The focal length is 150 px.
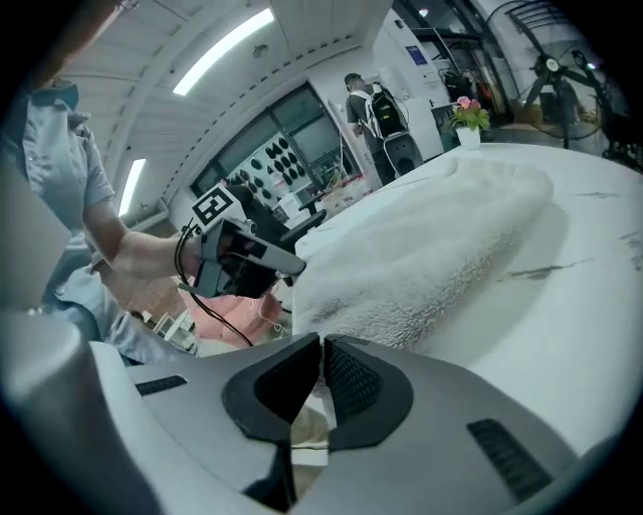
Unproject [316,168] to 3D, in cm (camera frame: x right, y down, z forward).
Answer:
(-11.0, -187.2, 280.4)

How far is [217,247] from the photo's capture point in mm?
176

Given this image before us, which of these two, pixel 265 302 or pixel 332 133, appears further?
pixel 332 133

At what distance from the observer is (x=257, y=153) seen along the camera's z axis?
2651 mm

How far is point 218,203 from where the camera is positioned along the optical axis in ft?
0.604

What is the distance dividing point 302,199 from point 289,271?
10.730ft

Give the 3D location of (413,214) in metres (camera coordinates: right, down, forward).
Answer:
(0.135, -0.068, 0.201)

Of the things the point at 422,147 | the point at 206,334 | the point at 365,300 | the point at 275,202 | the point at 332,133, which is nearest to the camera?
the point at 365,300

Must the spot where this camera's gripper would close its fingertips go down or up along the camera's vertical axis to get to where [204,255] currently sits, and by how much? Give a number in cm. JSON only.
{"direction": "up", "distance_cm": 6.0}

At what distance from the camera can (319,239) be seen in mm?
319

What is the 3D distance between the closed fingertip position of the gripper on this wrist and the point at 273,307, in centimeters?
108.1

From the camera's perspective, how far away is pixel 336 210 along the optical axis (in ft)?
8.924

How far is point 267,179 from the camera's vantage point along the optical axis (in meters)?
2.958

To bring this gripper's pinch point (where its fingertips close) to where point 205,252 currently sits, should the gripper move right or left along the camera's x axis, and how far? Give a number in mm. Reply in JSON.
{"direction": "left", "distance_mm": 151}

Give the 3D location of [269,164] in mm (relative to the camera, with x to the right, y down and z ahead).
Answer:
(-1105, -2024, 2787)

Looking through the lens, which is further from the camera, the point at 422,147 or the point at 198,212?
the point at 422,147

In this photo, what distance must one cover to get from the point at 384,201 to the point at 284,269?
0.811 ft

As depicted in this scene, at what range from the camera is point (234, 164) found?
2749 millimetres

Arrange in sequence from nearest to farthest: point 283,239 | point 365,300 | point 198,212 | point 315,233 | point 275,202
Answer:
1. point 365,300
2. point 198,212
3. point 315,233
4. point 283,239
5. point 275,202

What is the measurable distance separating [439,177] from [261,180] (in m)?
3.513

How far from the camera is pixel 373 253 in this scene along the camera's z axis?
7.22 inches

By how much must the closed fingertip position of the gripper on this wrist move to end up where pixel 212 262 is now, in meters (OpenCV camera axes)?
(-0.143, -0.051, 0.075)

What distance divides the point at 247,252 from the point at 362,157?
259.7cm

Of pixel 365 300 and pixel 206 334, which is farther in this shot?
pixel 206 334

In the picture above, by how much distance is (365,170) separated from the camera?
7.767ft

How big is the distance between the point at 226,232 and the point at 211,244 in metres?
0.026

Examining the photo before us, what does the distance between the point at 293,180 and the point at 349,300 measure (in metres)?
3.361
